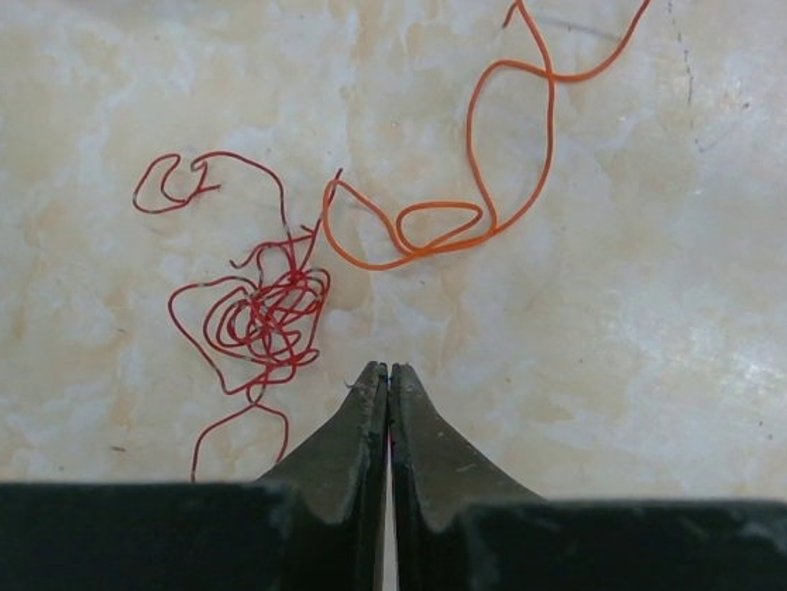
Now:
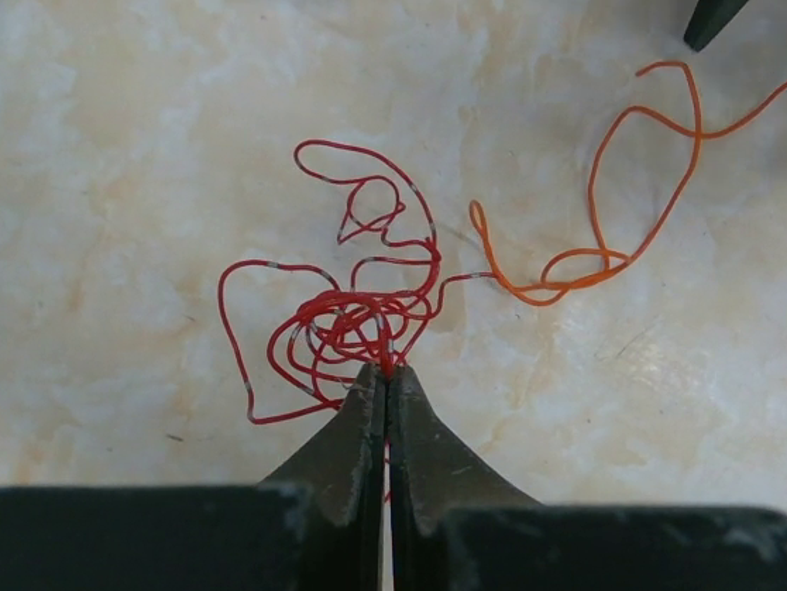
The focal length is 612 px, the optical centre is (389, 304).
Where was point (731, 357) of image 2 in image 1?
[644, 293]
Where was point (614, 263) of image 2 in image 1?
[505, 215]
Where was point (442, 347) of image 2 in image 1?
[353, 324]
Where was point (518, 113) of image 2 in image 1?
[396, 84]
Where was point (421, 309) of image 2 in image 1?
[328, 289]
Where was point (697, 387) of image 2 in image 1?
[613, 329]
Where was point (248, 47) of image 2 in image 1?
[146, 67]
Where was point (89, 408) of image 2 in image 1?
[40, 430]
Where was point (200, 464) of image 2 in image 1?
[143, 472]
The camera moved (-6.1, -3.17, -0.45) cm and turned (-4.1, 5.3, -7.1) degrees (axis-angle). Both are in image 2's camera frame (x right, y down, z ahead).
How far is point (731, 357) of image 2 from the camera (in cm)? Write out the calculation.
In image 1: (644, 293)
Lens distortion: small
Without the rotation = (644, 293) rotated by (4.1, -5.3, 7.1) degrees = (582, 277)
Disparity in x = 582 - 731 = -149 px
Pixels from centre = 582 - 389 = 193 px
Depth = (focal length * move right - pixels from centre * move ahead) / disparity = (612 * (-6.1) - 193 * (-0.45)) / (-149) = (-3733.2 - (-86.85)) / (-149) = -3646.35 / (-149) = 24.5 cm
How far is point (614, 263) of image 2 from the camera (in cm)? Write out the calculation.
In image 1: (505, 215)
Lens distortion: small
Without the rotation = (505, 215) rotated by (4.1, -5.3, 7.1) degrees = (461, 183)
Disparity in x = 461 - 614 = -153 px
Pixels from centre = 461 - 389 = 72 px
Depth = (focal length * move right - pixels from centre * move ahead) / disparity = (612 * (-6.1) - 72 * (-0.45)) / (-153) = (-3733.2 - (-32.4)) / (-153) = -3700.8 / (-153) = 24.2 cm
